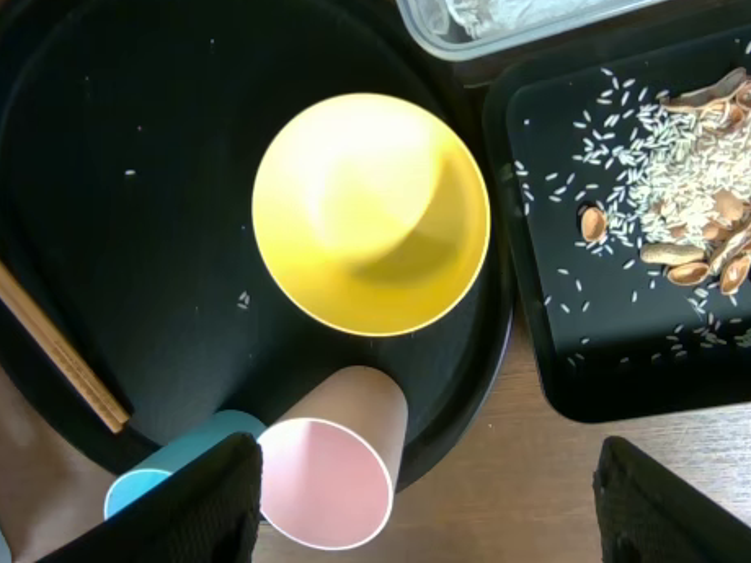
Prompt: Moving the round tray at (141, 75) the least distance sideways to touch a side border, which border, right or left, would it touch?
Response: Left

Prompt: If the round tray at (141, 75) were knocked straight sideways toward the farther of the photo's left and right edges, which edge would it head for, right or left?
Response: Right

